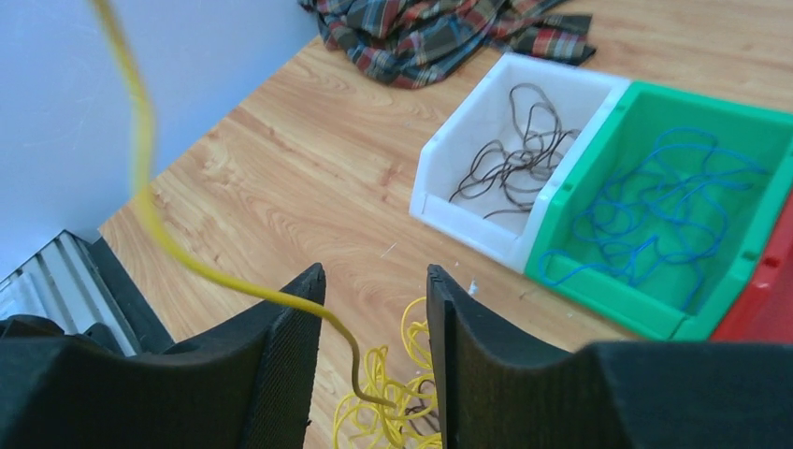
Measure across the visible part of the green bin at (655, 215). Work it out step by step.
Actual size ≈ 18.5 cm
Opposite edges: (611, 318), (720, 99)
Apparent size = √((720 − 611)² + (318 − 99)²) = 245 px
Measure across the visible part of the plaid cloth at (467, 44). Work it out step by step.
Actual size ≈ 38.2 cm
Opposite edges: (324, 44), (589, 44)
Apparent size = 589 − 324 = 265 px
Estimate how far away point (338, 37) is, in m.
0.595
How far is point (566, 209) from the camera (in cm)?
29.4
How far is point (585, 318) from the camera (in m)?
0.318
